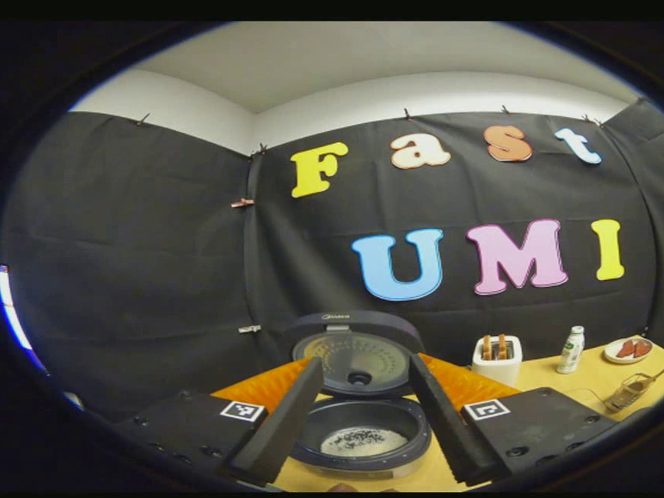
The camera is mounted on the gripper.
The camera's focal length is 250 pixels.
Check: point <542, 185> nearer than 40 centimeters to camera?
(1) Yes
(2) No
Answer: 2
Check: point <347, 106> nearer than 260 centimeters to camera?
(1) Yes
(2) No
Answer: 1
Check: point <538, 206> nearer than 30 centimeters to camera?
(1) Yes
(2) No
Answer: 2
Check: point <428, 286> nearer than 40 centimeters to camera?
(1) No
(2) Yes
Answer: 1
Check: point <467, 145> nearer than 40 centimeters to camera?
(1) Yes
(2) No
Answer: 2
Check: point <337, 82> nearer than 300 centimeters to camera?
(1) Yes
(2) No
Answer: 1
